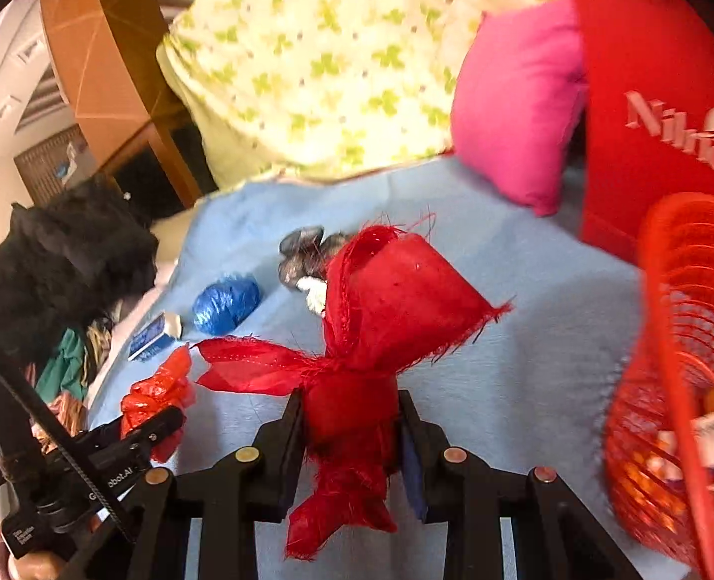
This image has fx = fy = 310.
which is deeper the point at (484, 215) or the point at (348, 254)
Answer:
the point at (484, 215)
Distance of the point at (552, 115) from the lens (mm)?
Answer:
275mm
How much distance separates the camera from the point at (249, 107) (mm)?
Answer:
797mm
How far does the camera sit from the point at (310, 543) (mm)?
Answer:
69mm
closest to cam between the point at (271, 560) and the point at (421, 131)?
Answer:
the point at (271, 560)
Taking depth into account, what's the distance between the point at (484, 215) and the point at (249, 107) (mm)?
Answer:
809mm
